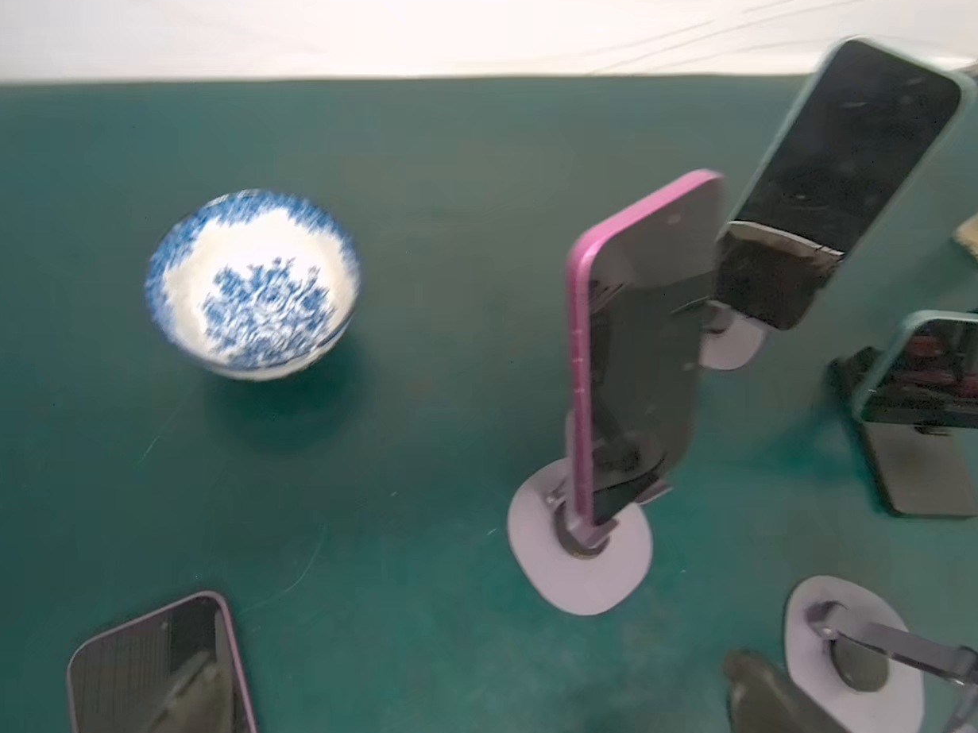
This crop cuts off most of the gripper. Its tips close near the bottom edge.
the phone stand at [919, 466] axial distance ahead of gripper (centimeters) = 23.7
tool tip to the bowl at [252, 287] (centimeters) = 31.4
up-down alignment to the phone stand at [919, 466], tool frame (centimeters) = 12.4 down
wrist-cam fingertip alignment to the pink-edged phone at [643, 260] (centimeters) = 6.2 to the right, 4.0 up
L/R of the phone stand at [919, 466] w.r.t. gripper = right
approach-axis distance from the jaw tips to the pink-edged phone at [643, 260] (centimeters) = 12.1
